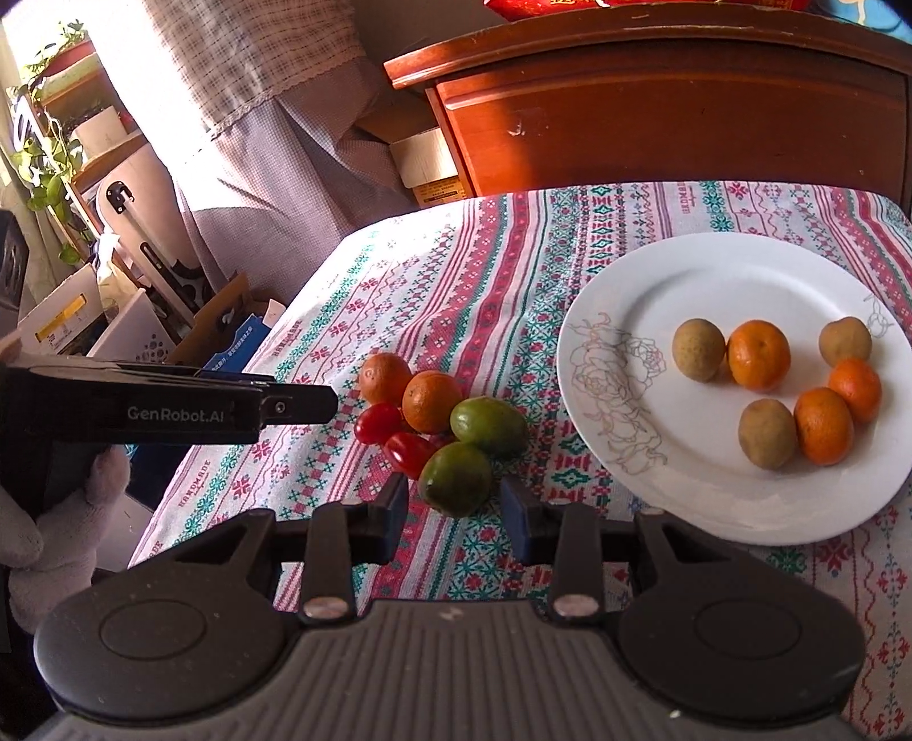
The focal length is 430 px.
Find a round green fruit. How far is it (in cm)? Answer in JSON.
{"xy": [454, 479], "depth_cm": 16.6}
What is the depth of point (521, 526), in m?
0.097
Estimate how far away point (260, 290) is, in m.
0.609
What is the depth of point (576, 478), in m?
0.174
